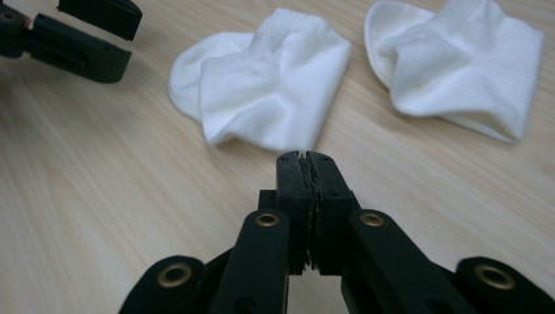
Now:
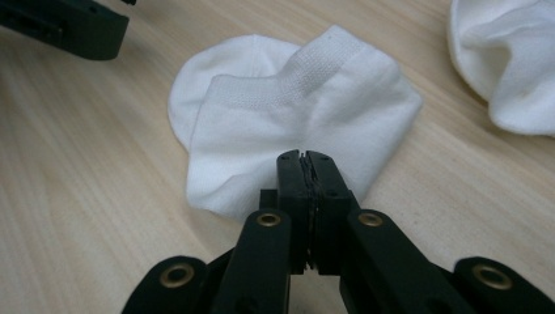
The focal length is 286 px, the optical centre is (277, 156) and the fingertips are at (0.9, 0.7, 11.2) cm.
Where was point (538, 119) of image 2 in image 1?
[429, 105]
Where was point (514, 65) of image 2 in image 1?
[401, 64]
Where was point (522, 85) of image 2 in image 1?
[412, 79]
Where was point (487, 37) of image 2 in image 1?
[391, 46]
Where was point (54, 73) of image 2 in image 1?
[55, 89]
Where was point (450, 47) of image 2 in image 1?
[367, 54]
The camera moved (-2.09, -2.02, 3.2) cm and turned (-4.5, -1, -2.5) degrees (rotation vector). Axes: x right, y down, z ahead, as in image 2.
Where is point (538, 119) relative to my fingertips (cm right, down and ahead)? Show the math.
Match in image 1: (429, 105)
Lens distortion: small
With the camera's turn undone = (429, 105) rotated by (4.5, 1, 2.5) degrees = (441, 88)
Parallax in x = 441 − 538 = -97 px
Pixels from centre = 441 − 277 = 164 px
Depth = (focal length × move right − pixels from centre × move ahead) ÷ parallax = (286 × (-2.09) − 164 × 3.2) ÷ (-97) = (-597.74 − 524.8) ÷ (-97) = -1122.54 ÷ (-97) = 11.6 cm
Right of the camera = (x − centre x) × depth ÷ focal length = (538 − 277) × 11.6 ÷ 286 = 10.6 cm
Down from the camera = (y − centre y) × depth ÷ focal length = (119 − 156) × 11.6 ÷ 286 = -1.5 cm
Offset = (right, down, depth) − fingertips = (10.6, -1.5, 11.6) − (0.9, 0.7, 11.2) = (9.7, -2.2, 0.4) cm
Would the fingertips close on that exact spot? no
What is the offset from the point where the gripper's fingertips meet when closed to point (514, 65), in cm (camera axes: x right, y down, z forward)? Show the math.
Match in image 1: (401, 64)
Lens distortion: small
With the camera's turn undone = (401, 64) rotated by (4.5, 1, 2.5) degrees = (415, 44)
Parallax in x = 415 − 514 = -99 px
Pixels from centre = 415 − 277 = 138 px
Depth = (focal length × move right − pixels from centre × move ahead) ÷ parallax = (286 × (-2.09) − 138 × 3.2) ÷ (-99) = (-597.74 − 441.6) ÷ (-99) = -1039.34 ÷ (-99) = 10.5 cm
Right of the camera = (x − centre x) × depth ÷ focal length = (514 − 277) × 10.5 ÷ 286 = 8.7 cm
Down from the camera = (y − centre y) × depth ÷ focal length = (65 − 156) × 10.5 ÷ 286 = -3.3 cm
Offset = (right, down, depth) − fingertips = (8.7, -3.3, 10.5) − (0.9, 0.7, 11.2) = (7.8, -4.0, -0.7) cm
Would the fingertips close on that exact spot? no
